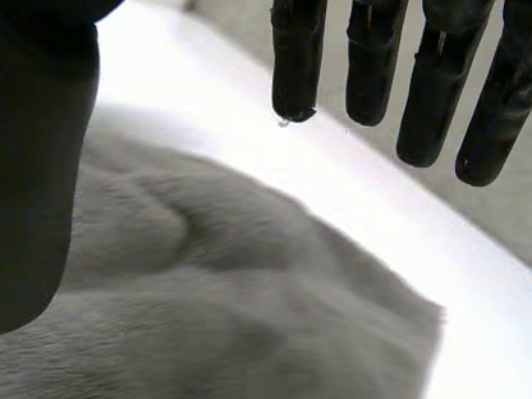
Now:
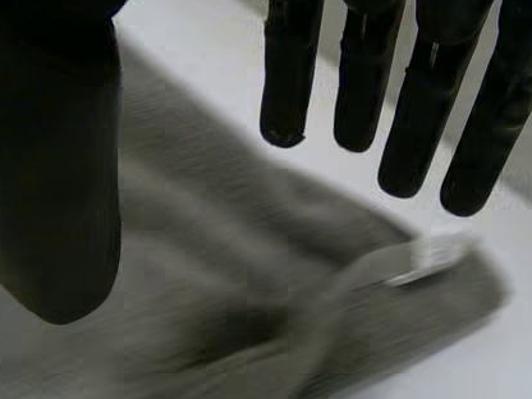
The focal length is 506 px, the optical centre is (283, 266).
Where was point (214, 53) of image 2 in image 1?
[303, 159]
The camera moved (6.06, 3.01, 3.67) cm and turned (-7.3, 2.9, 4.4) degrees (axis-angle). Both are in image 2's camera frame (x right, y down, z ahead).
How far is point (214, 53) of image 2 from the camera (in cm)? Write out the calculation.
Same point in image 1: (303, 159)
Lens distortion: small
With the camera's turn undone = (303, 159) rotated by (7.3, -2.9, -4.4) degrees = (267, 89)
Shift in x = 267 - 214 = 53 px
Pixels from centre = 267 - 283 = -16 px
Depth = (focal length · move right - pixels from centre · move ahead) / shift = (506 · 6.06 - (-16) · 3.67) / 53 = (3066.36 - (-58.72)) / 53 = 3125.08 / 53 = 59.0 cm
